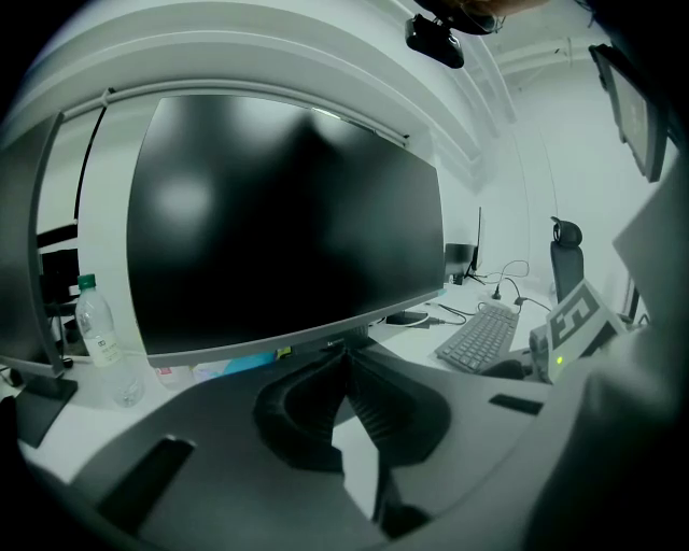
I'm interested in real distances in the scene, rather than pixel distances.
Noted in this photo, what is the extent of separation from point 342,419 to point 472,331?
14.27 inches

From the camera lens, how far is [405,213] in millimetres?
271

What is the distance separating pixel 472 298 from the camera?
627 millimetres

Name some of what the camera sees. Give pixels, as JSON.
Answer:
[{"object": "water bottle", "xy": [99, 329]}]

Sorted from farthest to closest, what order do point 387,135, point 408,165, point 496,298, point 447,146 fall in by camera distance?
point 447,146 > point 387,135 > point 496,298 > point 408,165

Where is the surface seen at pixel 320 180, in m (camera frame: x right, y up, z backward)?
(-0.031, 0.115, -0.183)

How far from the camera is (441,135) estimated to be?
0.907 metres

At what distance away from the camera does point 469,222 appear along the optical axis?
1258mm

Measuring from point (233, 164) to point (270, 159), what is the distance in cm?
4.1

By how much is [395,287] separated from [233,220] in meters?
0.248

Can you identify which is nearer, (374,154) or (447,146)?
(374,154)

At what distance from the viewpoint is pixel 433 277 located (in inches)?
13.25

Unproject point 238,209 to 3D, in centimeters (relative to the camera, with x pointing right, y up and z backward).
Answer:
(-10.8, 6.5, -14.0)

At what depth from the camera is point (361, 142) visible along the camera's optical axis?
0.211m

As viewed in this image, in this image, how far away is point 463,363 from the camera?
24.1 centimetres

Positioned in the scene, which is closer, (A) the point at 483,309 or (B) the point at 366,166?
(B) the point at 366,166

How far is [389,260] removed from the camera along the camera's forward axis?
0.255m

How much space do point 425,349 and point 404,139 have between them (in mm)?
1284
